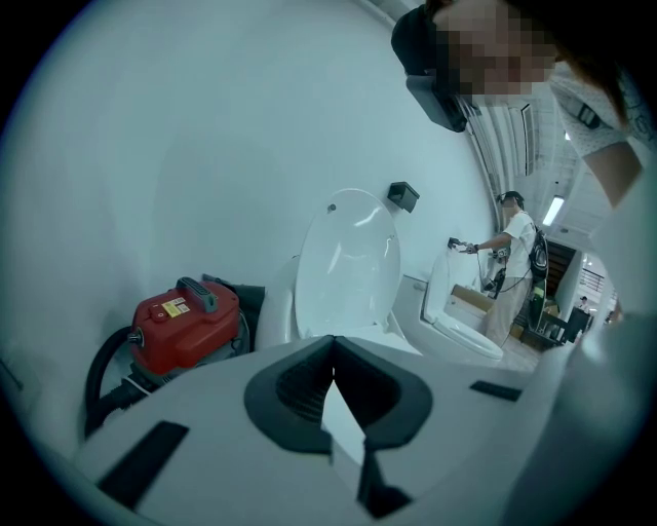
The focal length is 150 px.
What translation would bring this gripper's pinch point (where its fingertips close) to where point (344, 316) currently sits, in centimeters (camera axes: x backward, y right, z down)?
(-31.0, 3.0, 10.1)

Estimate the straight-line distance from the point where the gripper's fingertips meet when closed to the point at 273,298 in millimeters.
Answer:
282

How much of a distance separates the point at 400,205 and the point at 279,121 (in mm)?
762

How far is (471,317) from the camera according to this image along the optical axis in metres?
1.241

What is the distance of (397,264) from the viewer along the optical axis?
1.702 ft

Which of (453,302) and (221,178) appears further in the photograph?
(453,302)

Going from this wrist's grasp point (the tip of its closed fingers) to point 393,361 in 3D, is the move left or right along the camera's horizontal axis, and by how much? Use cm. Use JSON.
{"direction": "right", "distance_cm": 2.3}

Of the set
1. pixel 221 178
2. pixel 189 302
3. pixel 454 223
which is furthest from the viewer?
pixel 454 223

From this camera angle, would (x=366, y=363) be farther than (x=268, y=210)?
No

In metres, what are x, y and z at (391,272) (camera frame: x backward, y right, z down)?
(-0.511, 0.207, 0.037)

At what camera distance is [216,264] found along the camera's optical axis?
0.545 m

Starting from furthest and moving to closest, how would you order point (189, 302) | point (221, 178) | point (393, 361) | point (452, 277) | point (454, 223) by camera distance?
point (452, 277)
point (454, 223)
point (221, 178)
point (189, 302)
point (393, 361)

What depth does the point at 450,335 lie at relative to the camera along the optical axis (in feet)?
2.218

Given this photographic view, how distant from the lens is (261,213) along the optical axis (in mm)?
583

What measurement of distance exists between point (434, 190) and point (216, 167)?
1466mm

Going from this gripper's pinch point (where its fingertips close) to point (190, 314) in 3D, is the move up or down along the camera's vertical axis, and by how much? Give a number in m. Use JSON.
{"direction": "down", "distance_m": 0.064}

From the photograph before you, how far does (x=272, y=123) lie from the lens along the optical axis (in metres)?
0.486

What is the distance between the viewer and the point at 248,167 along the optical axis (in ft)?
1.668

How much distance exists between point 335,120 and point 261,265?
76.4 cm

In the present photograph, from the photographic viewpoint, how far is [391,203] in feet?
2.934

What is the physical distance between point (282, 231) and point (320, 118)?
556mm

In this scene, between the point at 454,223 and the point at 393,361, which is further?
the point at 454,223

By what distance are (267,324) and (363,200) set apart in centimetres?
41.4

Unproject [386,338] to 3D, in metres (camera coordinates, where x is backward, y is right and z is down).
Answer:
(-0.432, 0.170, 0.234)

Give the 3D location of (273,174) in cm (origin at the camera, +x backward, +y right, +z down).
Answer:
(-55.9, -23.2, -35.5)

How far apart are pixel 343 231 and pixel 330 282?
0.133 meters

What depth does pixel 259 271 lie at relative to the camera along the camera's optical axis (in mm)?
640
